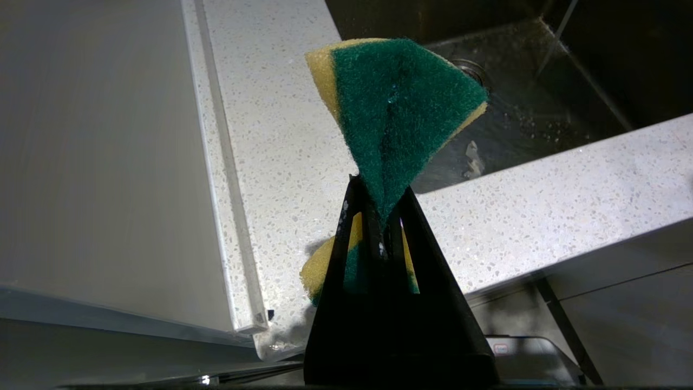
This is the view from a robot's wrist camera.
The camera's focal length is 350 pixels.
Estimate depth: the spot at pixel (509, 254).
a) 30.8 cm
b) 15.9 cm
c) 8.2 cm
a
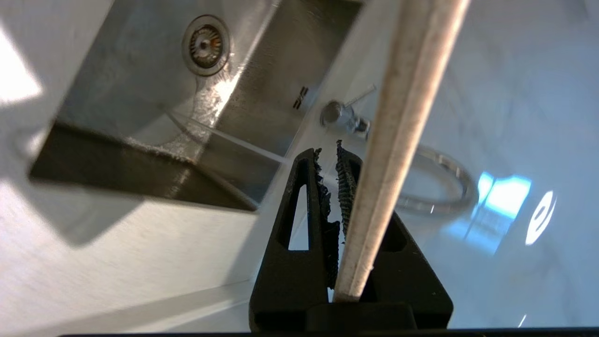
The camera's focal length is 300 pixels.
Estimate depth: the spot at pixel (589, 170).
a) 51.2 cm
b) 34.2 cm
a
